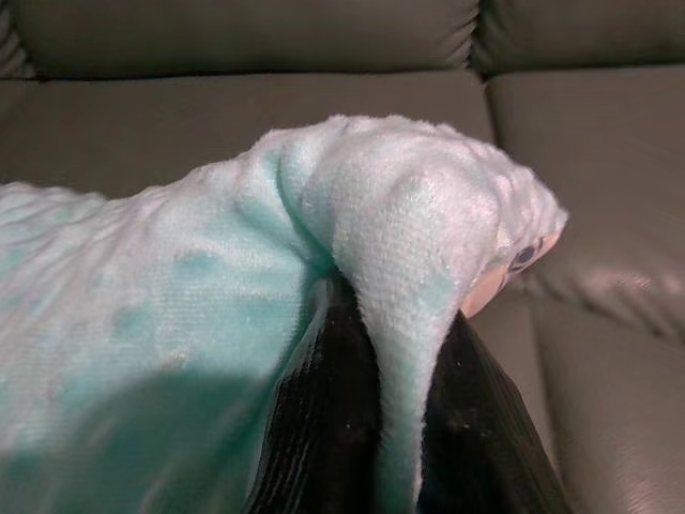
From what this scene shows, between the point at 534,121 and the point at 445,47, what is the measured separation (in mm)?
138

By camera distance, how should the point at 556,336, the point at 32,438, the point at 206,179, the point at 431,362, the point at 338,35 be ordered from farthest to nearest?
1. the point at 338,35
2. the point at 556,336
3. the point at 206,179
4. the point at 32,438
5. the point at 431,362

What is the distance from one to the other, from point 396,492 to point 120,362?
67 mm

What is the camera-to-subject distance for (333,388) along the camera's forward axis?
6.0 cm

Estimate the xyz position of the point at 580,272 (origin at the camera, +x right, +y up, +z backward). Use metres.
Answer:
(0.177, -0.016, -0.332)

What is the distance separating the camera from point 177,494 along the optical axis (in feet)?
0.275

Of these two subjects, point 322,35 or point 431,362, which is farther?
point 322,35

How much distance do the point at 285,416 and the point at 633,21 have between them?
1.794 ft

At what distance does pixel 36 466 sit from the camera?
88 mm

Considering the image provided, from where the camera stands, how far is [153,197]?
0.130 metres

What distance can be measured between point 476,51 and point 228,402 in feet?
1.672

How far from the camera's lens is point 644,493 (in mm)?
248

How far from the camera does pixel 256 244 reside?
0.111 metres

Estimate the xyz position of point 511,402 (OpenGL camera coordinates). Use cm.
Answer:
(2.3, -2.1, -6.2)

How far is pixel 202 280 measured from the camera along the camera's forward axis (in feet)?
0.350

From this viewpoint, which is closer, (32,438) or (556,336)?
(32,438)

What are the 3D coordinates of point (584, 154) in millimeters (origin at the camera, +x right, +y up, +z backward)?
(214, 86, -395)

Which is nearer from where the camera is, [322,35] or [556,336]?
[556,336]

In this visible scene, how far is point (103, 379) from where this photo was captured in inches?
3.73

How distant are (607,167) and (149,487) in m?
0.416

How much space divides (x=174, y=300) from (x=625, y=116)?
45.8 centimetres

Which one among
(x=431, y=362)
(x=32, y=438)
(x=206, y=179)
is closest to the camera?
(x=431, y=362)

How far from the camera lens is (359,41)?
48.3 centimetres
